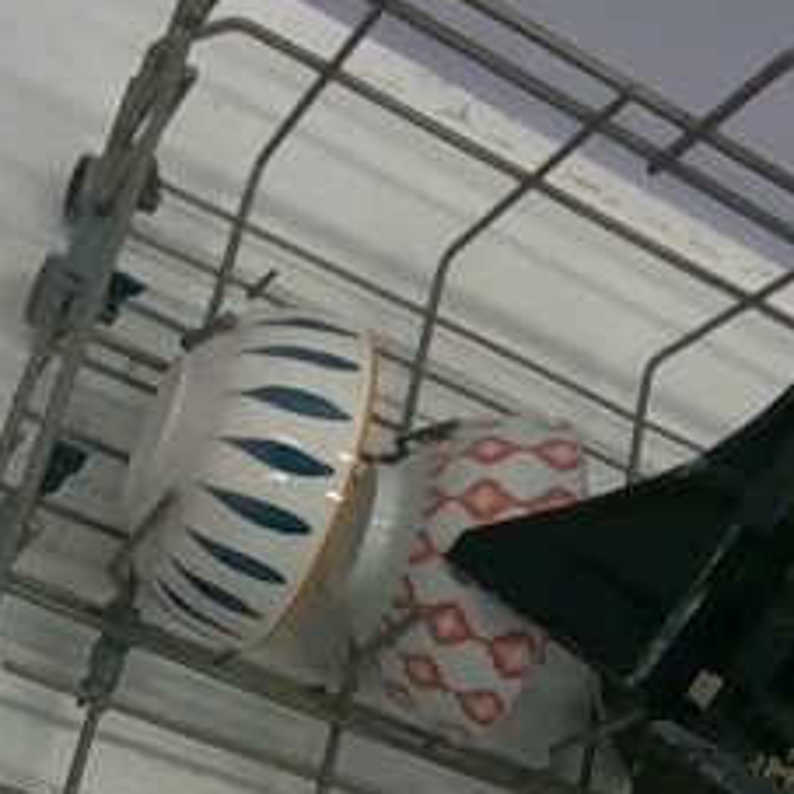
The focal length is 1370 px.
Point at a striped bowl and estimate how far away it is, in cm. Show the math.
Location: (257, 424)
Endpoints: (181, 627), (305, 316)
Apparent size = √((305 − 181)² + (627 − 316)²) = 335 px
Real size ≈ 10.1 cm
Depth = focal length × real size ÷ apparent size = 1370 × 10.1 ÷ 335 = 41.3 cm
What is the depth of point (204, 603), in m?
0.409
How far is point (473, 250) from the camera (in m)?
0.599
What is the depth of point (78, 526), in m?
0.496
